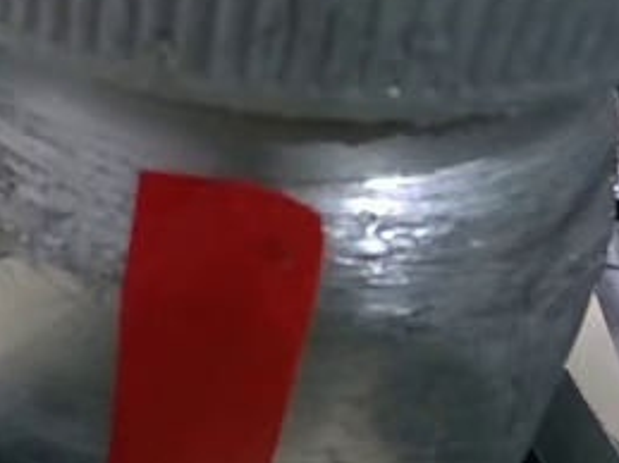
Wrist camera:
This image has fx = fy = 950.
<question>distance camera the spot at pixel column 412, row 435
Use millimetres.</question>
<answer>60 mm</answer>
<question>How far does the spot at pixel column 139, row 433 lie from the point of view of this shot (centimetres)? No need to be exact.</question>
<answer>6 cm</answer>
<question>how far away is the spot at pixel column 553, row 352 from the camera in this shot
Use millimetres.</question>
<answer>65 mm</answer>
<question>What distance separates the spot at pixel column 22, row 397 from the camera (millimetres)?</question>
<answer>59 mm</answer>
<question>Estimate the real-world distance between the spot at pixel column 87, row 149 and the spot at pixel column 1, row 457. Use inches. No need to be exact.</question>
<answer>1 in</answer>
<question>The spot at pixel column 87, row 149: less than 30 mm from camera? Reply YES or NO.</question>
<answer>NO</answer>
